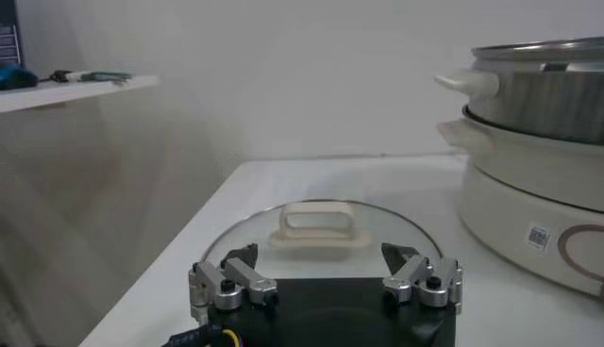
Query: Guess how far the spot at pixel (187, 305) is from the lens. Measure in millimetres.
Result: 318 millimetres
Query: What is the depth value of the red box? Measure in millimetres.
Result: There isn't a red box in this view.
Query: I need to know which is nearer the camera, the spot at pixel (166, 276) or the small square code sticker.
Result: The small square code sticker
Query: Let me know the depth of the steamer. Measure in millimetres.
Result: 292 millimetres
Query: Estimate the distance between the camera and the spot at pixel (218, 143). Measure in millimetres.
Result: 717 millimetres
